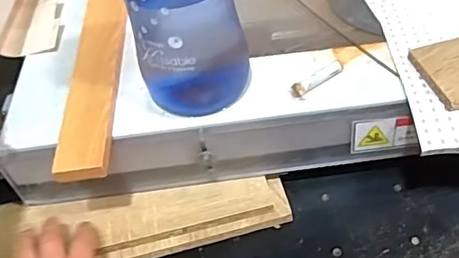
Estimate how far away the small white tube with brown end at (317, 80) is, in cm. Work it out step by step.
Edges: (291, 95), (342, 64)
Physical size ~ 6.4 cm
Apparent size = sqrt((342 - 291)**2 + (95 - 64)**2) = 60 px
Focal length ~ 530 px
Depth = focal length * physical size / apparent size = 530 * 6.4 / 60 = 56.5 cm
